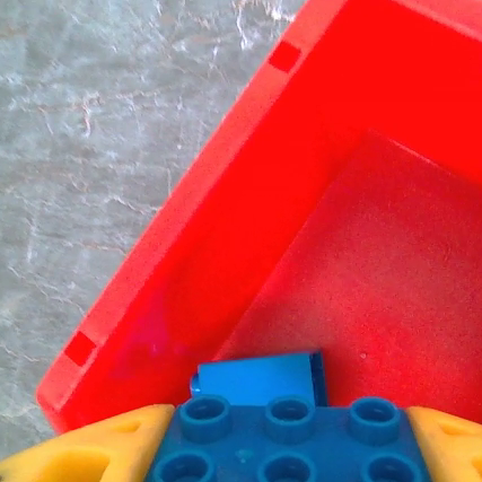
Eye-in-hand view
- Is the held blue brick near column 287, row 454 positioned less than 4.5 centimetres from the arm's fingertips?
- Yes.
